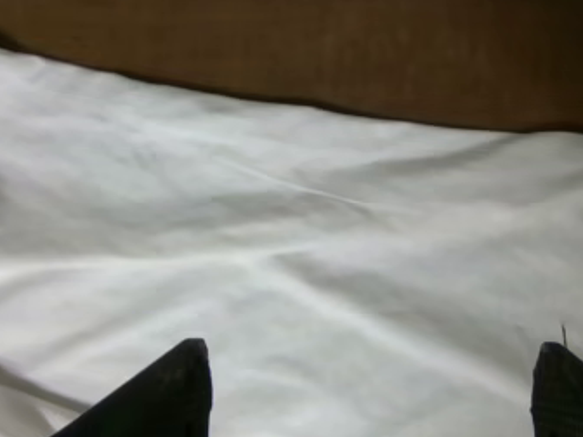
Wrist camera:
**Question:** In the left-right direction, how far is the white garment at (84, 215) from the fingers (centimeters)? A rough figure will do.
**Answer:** 15 to the left

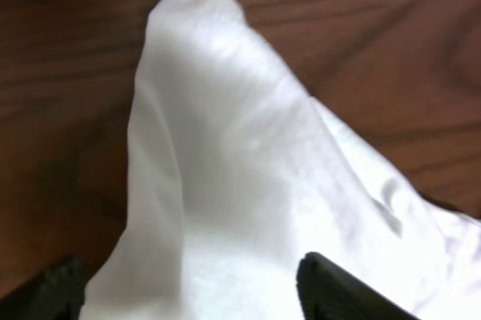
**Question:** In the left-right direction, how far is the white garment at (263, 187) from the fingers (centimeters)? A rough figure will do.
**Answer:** 3 to the right

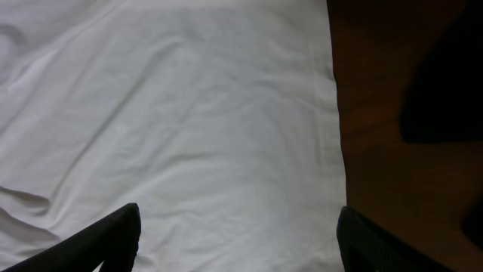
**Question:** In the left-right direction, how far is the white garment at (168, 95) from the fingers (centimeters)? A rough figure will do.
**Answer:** 8 to the left

